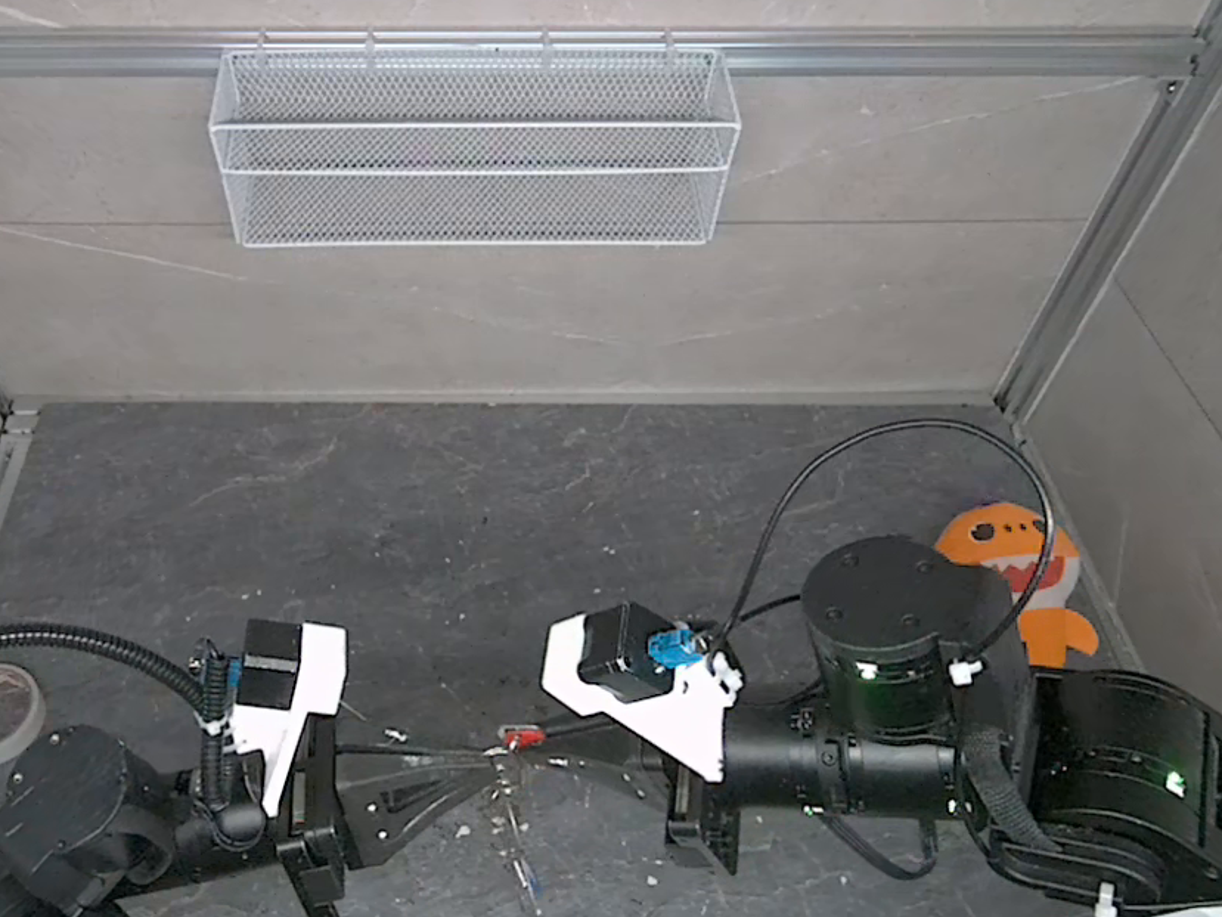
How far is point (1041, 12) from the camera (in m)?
0.912
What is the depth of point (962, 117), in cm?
100.1
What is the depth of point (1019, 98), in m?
0.982
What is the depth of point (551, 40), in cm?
91.8
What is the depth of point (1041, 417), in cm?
125.0
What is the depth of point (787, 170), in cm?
104.3
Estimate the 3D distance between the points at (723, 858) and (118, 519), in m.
0.822
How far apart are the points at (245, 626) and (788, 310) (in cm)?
87.1
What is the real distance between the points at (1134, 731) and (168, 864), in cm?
42.3
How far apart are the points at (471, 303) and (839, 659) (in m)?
0.823
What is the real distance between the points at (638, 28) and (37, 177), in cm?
57.8
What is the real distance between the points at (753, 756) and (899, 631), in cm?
10.3
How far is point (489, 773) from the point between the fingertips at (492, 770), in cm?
0.4
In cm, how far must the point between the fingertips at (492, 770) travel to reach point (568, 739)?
5.8
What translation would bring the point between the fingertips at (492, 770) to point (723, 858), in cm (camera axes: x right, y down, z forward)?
10.1, 2.2, -6.8
